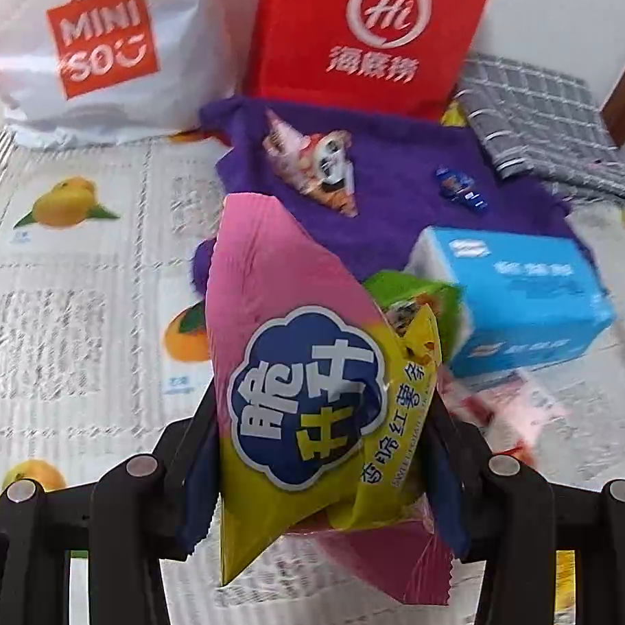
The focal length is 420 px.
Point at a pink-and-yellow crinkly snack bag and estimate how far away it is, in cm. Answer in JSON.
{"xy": [322, 394], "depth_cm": 8.3}
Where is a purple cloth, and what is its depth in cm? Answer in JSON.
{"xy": [395, 155], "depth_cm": 43.9}
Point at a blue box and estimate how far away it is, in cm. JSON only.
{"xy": [536, 304], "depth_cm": 25.5}
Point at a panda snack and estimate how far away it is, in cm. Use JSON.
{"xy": [315, 164], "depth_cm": 32.9}
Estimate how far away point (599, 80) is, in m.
0.604
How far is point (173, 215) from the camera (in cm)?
31.4
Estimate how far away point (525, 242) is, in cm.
29.8
